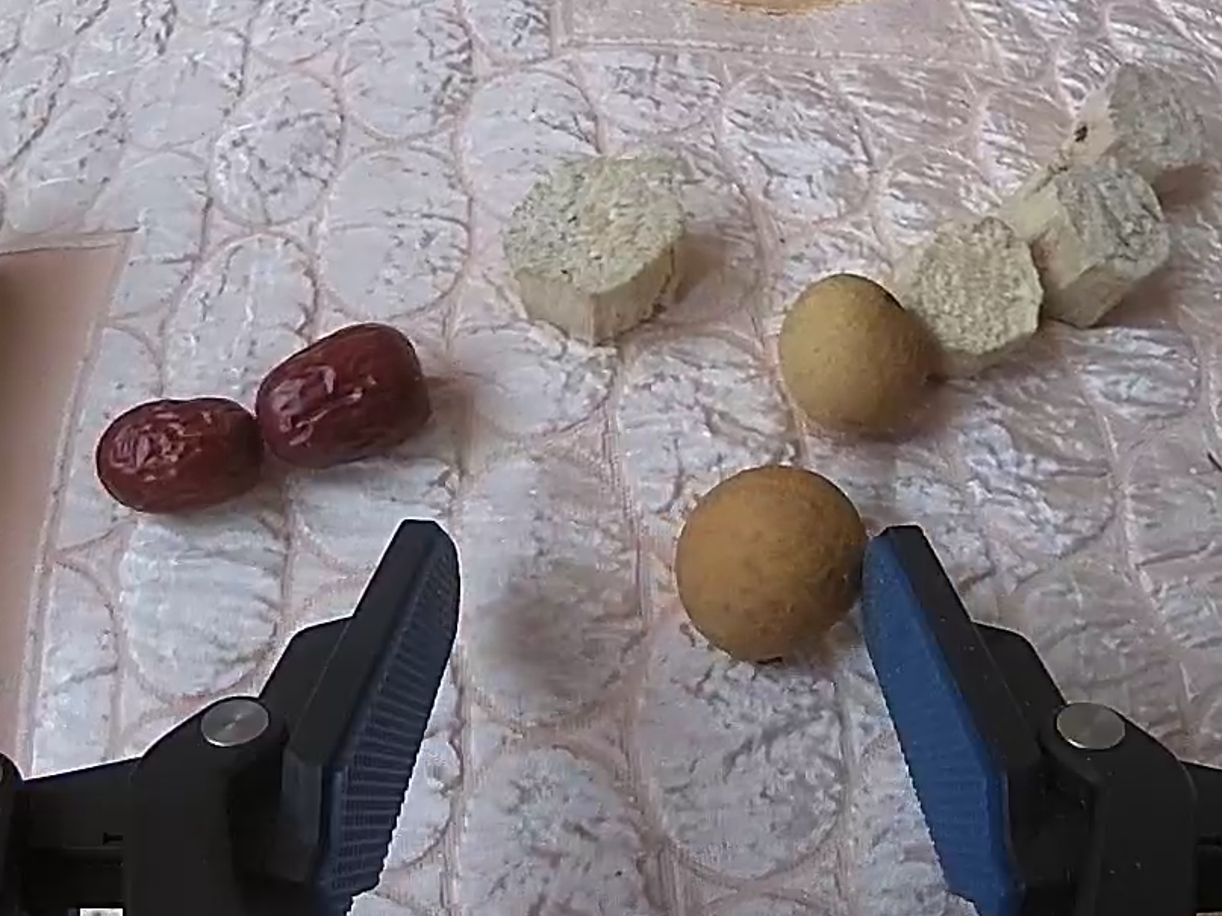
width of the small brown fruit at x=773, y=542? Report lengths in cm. Roughly 2.7 centimetres.
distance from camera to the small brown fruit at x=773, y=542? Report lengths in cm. Roughly 12.1 centimetres.
